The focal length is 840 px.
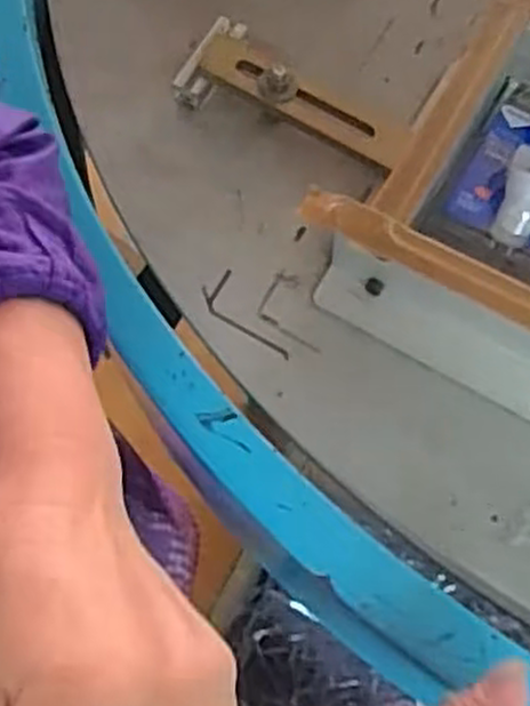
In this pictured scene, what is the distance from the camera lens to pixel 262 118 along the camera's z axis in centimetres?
49.9

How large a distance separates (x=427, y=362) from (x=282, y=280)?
89 millimetres

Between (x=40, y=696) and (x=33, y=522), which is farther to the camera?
(x=33, y=522)

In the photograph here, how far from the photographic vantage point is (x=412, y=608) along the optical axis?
1.297 feet

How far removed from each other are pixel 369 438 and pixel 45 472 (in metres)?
0.214

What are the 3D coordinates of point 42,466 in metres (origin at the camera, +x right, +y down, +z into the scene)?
(-0.069, 0.034, 0.267)

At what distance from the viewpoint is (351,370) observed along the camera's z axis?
1.494ft

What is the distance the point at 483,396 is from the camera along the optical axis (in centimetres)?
44.8

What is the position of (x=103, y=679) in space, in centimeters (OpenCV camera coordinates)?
(-3.9, 7.6, 21.7)

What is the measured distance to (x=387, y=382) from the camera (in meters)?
0.453

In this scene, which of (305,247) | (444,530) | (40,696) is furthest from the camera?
(305,247)

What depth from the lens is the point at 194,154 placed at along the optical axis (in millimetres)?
502

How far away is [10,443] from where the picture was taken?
274 mm

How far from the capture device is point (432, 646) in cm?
39.4

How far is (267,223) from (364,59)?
129 mm

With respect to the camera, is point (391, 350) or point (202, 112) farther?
point (202, 112)

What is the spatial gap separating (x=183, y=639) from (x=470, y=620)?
0.609ft

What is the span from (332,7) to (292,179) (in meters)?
0.145

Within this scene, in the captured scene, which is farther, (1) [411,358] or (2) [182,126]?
(2) [182,126]

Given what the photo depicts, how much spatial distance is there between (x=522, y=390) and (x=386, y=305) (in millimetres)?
79

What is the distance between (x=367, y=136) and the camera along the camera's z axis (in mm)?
485

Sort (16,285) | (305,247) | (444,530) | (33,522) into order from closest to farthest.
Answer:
(33,522)
(16,285)
(444,530)
(305,247)

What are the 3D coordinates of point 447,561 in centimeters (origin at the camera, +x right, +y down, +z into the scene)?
(8.4, 9.4, 42.4)
